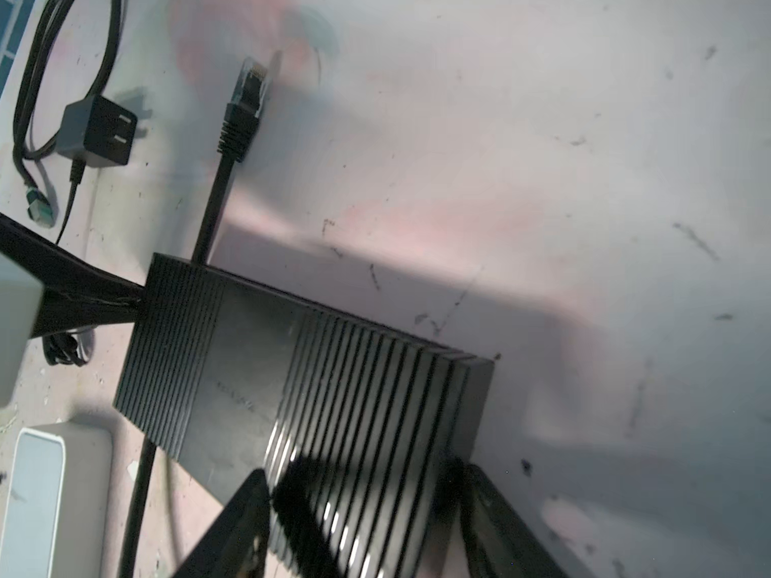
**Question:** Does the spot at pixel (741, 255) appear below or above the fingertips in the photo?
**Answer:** above

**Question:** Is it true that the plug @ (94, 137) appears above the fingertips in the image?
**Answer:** yes

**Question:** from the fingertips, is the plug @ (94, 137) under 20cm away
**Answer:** no

